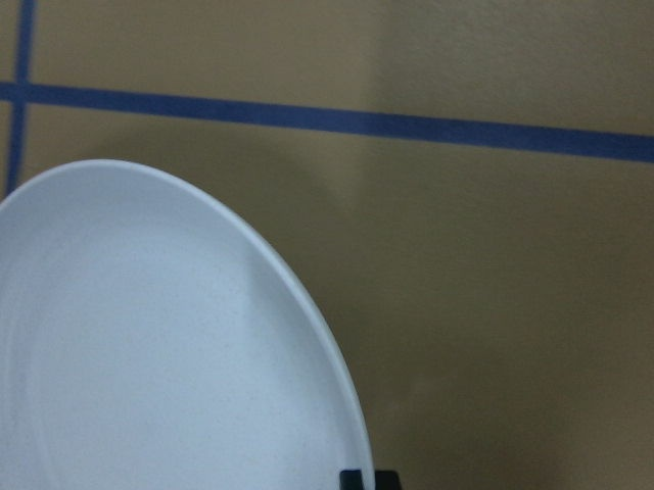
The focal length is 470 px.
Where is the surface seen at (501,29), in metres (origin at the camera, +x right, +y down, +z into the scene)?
(0.069, -0.086, 0.189)

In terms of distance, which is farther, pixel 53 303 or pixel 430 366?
pixel 53 303

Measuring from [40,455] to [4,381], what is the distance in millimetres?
40

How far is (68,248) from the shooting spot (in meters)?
0.212

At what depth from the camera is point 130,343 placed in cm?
21.1

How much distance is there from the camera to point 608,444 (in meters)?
0.185

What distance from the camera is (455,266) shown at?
0.195m

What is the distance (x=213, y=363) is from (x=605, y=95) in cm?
19.0

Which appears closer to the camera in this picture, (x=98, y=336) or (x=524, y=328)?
(x=524, y=328)

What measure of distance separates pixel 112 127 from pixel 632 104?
225mm

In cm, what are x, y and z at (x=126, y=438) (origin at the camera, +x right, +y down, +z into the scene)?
(-9.2, 8.9, 21.4)

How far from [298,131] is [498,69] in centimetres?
8.6

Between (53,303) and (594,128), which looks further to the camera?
(53,303)

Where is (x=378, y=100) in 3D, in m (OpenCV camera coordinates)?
(0.021, -0.061, 0.200)

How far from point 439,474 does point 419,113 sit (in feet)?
0.497

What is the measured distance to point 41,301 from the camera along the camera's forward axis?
0.727ft

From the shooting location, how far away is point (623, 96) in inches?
7.08

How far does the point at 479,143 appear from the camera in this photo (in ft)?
0.629

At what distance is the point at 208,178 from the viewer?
0.217m

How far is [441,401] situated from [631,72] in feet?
0.489

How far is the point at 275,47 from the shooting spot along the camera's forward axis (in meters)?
0.209
